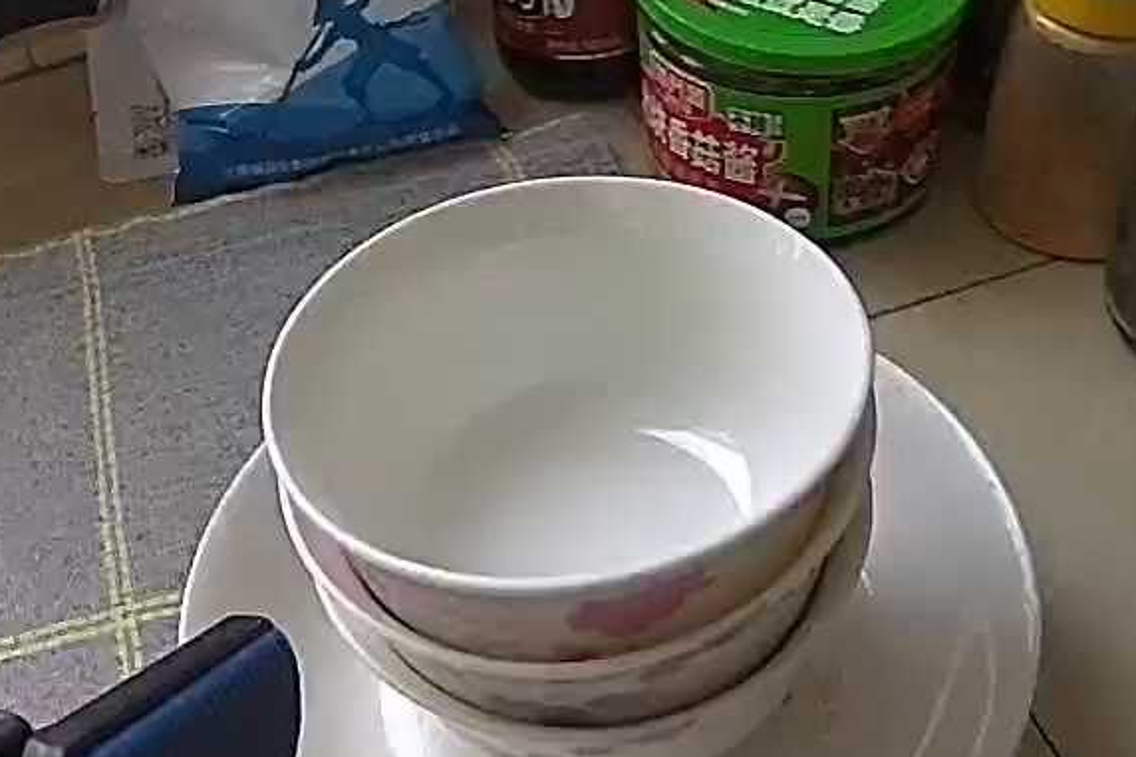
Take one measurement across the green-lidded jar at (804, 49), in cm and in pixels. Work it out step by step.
Actual size ≈ 9.3 cm
Opposite edges: (638, 13), (949, 81)
Apparent size = √((949 − 638)² + (81 − 13)²) = 318 px
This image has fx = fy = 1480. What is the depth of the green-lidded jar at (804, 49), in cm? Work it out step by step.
Distance = focal length × actual size / apparent size = 1480 × 9.3 / 318 = 43.3 cm
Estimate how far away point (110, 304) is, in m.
0.425
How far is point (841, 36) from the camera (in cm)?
40.7
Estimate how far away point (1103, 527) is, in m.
0.375
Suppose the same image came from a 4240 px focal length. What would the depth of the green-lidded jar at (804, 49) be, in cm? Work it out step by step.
Distance = focal length × actual size / apparent size = 4240 × 9.3 / 318 = 124.0 cm
